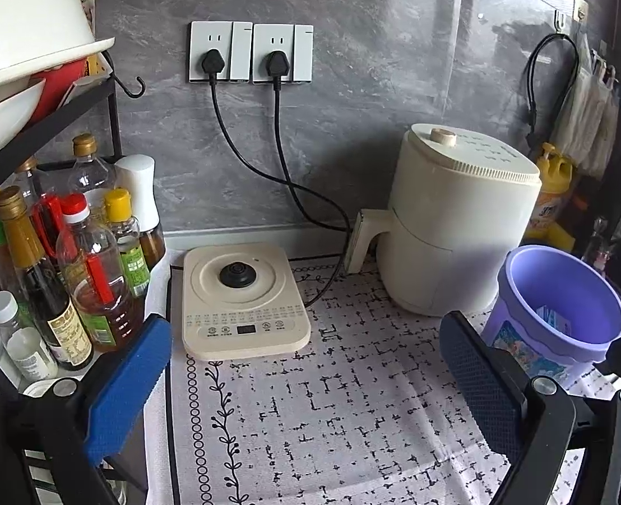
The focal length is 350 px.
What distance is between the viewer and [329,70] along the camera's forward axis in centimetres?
46.5

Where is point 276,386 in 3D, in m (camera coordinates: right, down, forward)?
(-0.041, 0.168, 0.408)

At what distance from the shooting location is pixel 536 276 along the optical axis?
422 mm

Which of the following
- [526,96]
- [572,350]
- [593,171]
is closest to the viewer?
[572,350]

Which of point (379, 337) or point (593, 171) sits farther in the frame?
point (593, 171)

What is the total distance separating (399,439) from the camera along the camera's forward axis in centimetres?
35.6

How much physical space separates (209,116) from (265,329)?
0.31 meters

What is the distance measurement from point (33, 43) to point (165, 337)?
15.9 centimetres

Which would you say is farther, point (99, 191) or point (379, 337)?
point (379, 337)

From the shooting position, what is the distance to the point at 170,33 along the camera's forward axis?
1.216 feet

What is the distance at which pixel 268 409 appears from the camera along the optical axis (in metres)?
0.38

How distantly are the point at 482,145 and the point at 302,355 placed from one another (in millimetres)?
404

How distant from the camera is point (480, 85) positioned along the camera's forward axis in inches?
21.19

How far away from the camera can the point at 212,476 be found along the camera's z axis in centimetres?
30.0

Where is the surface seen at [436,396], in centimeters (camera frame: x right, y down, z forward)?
(16.4, 19.2, 40.5)

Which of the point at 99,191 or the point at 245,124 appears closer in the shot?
the point at 99,191

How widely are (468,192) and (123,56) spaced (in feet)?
1.63

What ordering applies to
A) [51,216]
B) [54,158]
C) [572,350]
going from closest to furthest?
[572,350] < [51,216] < [54,158]

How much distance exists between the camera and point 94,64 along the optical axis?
0.34 metres

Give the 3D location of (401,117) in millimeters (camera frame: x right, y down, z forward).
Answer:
(156, -228, 543)

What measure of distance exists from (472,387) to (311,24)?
0.49 metres

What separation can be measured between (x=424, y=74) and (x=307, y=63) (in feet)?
0.69

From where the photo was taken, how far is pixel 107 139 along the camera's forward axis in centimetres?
42.2
